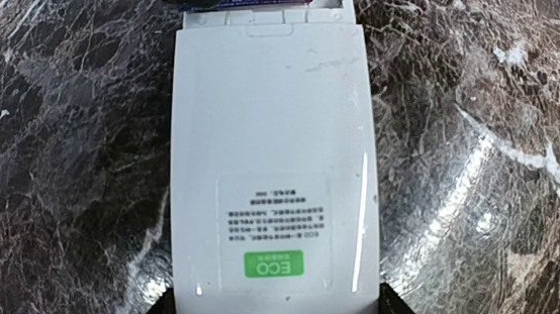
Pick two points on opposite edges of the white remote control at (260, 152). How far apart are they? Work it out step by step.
Actual span ~ 5.3 cm
Edges: (171, 154), (375, 150)
Span in pixels = sqrt((375 - 171)**2 + (154 - 150)**2) = 204 px
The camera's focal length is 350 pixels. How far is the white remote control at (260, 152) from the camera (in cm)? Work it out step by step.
Depth = focal length * actual span / span in pixels = 350 * 5.3 / 204 = 9.1 cm
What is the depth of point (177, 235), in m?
0.084
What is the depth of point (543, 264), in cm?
9.4
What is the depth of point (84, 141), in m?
0.107
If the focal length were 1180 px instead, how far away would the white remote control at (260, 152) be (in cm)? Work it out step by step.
Depth = focal length * actual span / span in pixels = 1180 * 5.3 / 204 = 30.7 cm
